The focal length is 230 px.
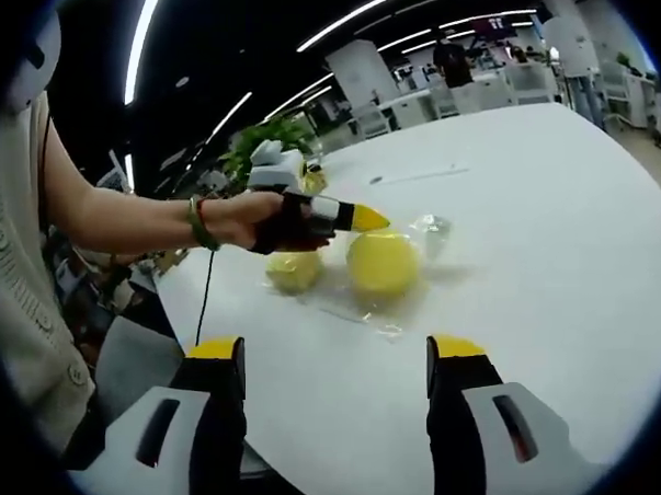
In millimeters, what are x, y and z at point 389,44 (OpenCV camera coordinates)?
(1450, -5014, 3925)

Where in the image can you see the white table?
(553,231)

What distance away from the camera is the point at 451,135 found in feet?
2.035

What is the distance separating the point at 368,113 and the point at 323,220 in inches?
134.33

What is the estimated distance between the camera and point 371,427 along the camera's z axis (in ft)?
0.508

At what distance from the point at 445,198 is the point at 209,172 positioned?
605.8cm

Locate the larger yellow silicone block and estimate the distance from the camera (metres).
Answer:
(383, 263), 0.260 metres

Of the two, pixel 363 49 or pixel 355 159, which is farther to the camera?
pixel 363 49

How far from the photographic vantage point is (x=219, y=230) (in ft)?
0.857

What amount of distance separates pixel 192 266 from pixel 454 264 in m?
0.983

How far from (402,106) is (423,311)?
315.5cm

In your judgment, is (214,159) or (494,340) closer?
(494,340)

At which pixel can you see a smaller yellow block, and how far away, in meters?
(294,269), 0.351 meters

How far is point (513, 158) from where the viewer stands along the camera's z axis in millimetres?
345

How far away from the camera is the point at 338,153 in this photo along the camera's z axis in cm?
120.4

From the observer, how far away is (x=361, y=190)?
0.594 m

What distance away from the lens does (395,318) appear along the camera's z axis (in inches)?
9.53

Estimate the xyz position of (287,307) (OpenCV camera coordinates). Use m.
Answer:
(-0.068, 0.095, 0.355)

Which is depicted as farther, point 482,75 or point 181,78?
point 181,78

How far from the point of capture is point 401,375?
0.606 feet
